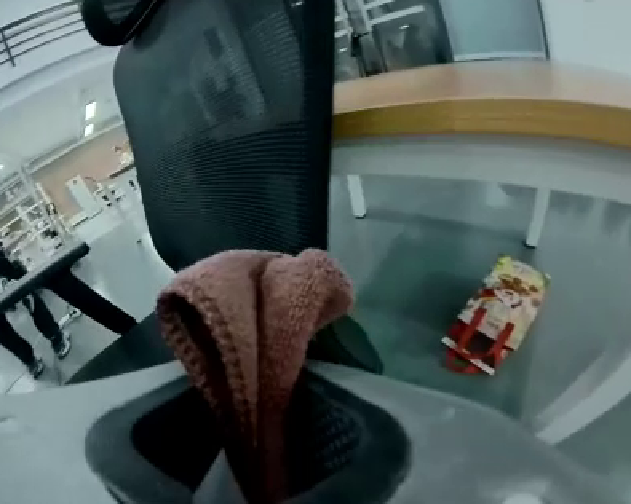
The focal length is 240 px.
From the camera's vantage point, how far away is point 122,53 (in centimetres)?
26.0

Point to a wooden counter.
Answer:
(539, 120)

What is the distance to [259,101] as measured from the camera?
0.18 m

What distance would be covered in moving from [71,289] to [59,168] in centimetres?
778.2

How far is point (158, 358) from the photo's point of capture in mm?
379

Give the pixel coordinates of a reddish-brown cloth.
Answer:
(259, 305)

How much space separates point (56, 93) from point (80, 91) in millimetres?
716

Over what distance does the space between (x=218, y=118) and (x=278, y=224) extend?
0.421 ft

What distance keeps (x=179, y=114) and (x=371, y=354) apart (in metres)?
0.37

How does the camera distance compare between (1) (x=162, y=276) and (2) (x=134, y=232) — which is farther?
(2) (x=134, y=232)

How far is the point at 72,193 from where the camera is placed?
4.58 m

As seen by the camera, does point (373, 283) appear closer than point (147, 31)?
No

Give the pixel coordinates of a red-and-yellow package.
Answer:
(494, 311)

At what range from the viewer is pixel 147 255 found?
70.24 inches

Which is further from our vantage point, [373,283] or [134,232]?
[134,232]

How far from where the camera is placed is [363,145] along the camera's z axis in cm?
21.4

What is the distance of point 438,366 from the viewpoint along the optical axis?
0.72 m

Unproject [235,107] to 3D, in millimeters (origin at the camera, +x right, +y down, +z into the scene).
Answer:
(-69, -136, 196)

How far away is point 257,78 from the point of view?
0.17 metres

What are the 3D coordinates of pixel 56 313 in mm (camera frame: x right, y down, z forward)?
(-2185, 592, 1328)
